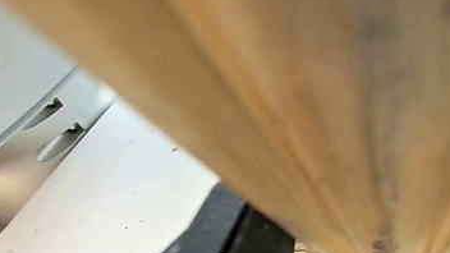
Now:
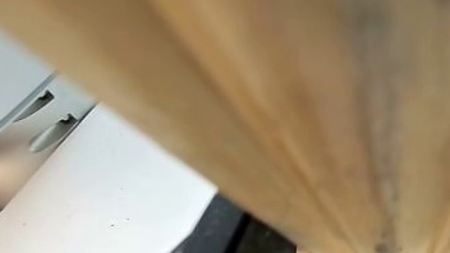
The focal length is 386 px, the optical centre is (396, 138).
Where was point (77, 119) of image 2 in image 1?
[84, 128]
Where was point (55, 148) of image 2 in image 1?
[63, 157]
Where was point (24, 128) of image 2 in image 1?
[32, 138]
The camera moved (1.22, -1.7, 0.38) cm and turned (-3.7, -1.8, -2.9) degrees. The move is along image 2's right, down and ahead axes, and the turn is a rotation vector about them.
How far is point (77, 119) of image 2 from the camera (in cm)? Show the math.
In image 1: (84, 128)
Lens distortion: small
Without the rotation = (84, 128) rotated by (3.7, 1.8, 2.9) degrees = (104, 88)
Parallax in y = 88 - 119 = -31 px
Pixels from centre = 88 - 138 = -50 px
Depth = (focal length * move down - pixels from centre * move ahead) / parallax = (386 * (-1.7) - (-50) * 0.38) / (-31) = (-656.2 - (-19)) / (-31) = -637.2 / (-31) = 20.6 cm
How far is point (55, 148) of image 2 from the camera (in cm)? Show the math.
In image 1: (63, 157)
Lens distortion: small
Without the rotation = (63, 157) rotated by (3.7, 1.8, 2.9) degrees = (84, 116)
Parallax in y = 116 - 148 = -32 px
Pixels from centre = 116 - 138 = -22 px
Depth = (focal length * move down - pixels from centre * move ahead) / parallax = (386 * (-1.7) - (-22) * 0.38) / (-32) = (-656.2 - (-8.36)) / (-32) = -647.84 / (-32) = 20.2 cm
